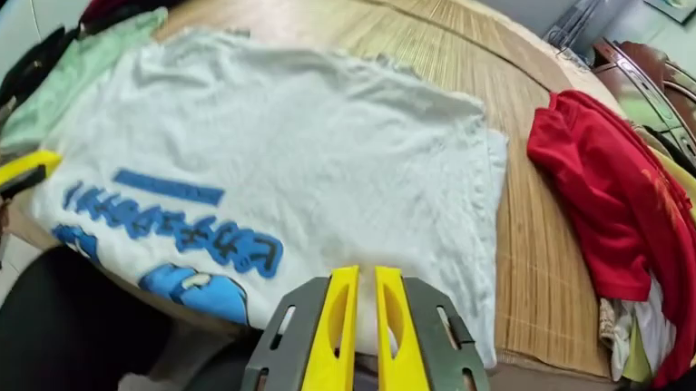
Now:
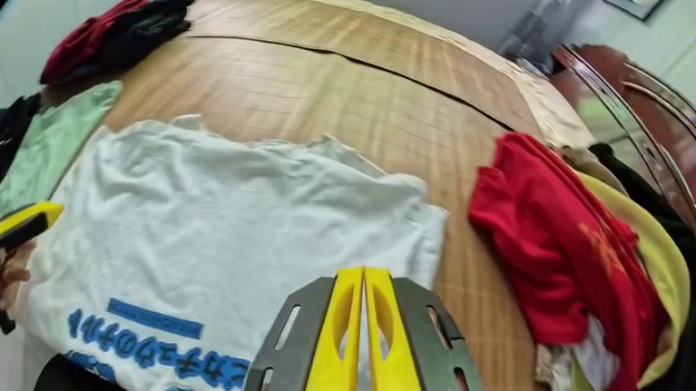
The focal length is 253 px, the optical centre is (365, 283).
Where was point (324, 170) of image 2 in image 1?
[382, 75]
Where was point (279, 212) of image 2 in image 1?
[332, 103]
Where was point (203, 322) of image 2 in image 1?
[226, 188]
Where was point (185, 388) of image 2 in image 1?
[183, 265]
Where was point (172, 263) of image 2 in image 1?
[202, 134]
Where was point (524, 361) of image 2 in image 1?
[588, 314]
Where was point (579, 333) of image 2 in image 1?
[643, 289]
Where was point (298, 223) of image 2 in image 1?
[353, 113]
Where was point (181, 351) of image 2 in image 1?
[190, 220]
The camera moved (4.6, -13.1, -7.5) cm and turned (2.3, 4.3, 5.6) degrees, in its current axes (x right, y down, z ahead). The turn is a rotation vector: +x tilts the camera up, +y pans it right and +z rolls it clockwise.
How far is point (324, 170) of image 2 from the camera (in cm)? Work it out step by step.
Match in image 1: (382, 75)
Lens distortion: too large to triangulate
Depth by eye ≈ 44.2 cm
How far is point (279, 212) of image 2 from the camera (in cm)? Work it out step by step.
Match in image 1: (332, 103)
Lens distortion: too large to triangulate
Depth by eye ≈ 40.4 cm
